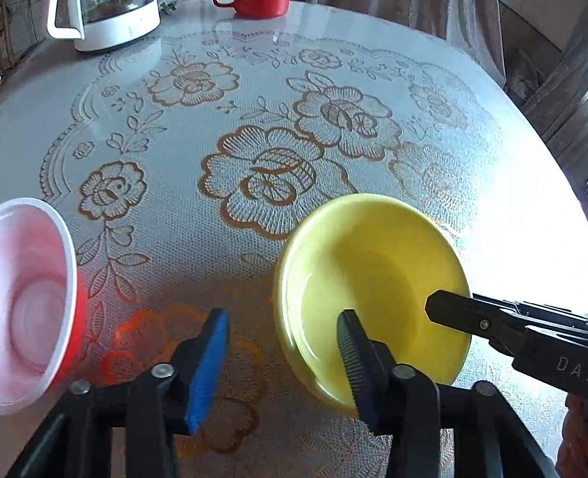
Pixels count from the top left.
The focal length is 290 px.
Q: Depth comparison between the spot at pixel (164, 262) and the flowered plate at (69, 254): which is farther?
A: I don't see any flowered plate in this image.
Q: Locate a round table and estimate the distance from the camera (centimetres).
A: (50, 110), 20.7 centimeters
